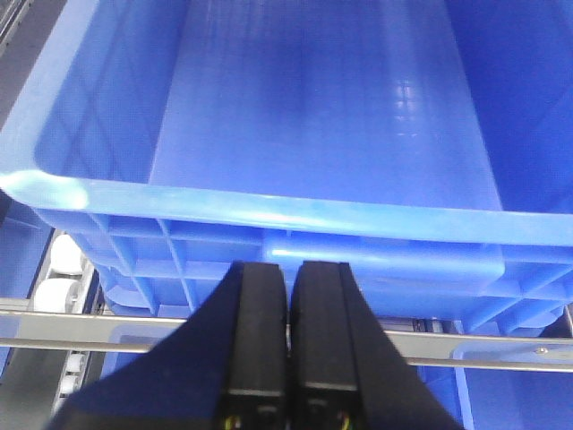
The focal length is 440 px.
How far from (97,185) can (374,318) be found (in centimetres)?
13.4

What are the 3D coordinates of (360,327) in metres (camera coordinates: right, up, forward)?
(0.017, -0.027, 0.090)

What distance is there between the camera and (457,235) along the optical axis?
0.601ft

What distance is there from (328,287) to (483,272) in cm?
12.5

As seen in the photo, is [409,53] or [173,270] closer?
[173,270]

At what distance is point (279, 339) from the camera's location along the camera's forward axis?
0.086m

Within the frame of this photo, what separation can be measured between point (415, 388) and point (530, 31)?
1.220 ft

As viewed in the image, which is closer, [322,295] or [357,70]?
[322,295]

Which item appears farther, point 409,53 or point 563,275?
point 409,53

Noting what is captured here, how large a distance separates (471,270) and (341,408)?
14.6 cm

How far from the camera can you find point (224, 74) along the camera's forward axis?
45.1cm

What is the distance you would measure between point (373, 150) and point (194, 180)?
0.165m

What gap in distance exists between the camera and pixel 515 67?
376 millimetres

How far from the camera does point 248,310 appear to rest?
9.5 centimetres

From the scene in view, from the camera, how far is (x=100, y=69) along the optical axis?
0.260 meters

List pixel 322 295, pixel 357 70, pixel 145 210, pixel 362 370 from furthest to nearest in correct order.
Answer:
pixel 357 70, pixel 145 210, pixel 322 295, pixel 362 370

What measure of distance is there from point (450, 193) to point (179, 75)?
282 mm

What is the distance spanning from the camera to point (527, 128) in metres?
0.354

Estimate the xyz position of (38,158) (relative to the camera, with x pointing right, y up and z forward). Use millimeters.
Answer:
(-103, 16, 194)

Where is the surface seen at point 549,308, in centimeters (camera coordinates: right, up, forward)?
(16.7, -6.9, 27.1)

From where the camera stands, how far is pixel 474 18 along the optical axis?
0.458 metres

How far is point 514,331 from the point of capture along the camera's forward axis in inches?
12.57

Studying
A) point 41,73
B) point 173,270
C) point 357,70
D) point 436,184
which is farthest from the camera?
point 357,70
